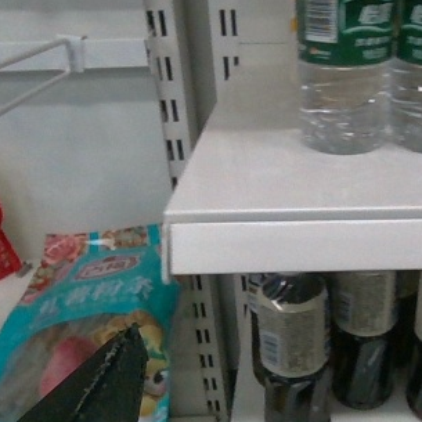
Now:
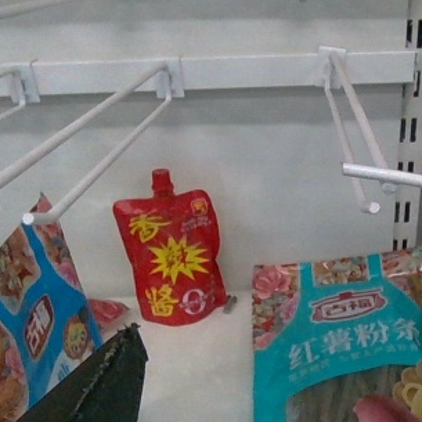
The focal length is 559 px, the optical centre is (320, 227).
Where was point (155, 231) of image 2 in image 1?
out of view
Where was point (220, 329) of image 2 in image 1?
[5, 291]
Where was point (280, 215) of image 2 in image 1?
[65, 188]
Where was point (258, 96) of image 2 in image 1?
[22, 79]
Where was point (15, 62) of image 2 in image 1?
out of view
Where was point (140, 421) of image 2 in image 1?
out of view
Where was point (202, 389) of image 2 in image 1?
out of view
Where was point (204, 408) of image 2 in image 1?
out of view
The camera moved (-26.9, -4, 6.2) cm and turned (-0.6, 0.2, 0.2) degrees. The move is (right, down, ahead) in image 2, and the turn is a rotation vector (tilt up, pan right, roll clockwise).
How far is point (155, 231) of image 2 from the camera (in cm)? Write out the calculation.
Match in image 1: out of view, so can't triangulate
Depth: about 55.4 cm
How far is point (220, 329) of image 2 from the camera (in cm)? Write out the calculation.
Match in image 1: (5, 291)
Lens distortion: small
With the camera's turn undone = (5, 291) rotated by (0.6, -0.2, -0.2) degrees = (3, 286)
Disparity in x = 3 - 220 = -217 px
Pixels from centre = 3 - 320 = -317 px
Depth = (focal length * move right - pixels from centre * move ahead) / disparity = (559 * (-26.9) - (-317) * 6.2) / (-217) = (-15037.1 - (-1965.4)) / (-217) = -13071.7 / (-217) = 60.2 cm
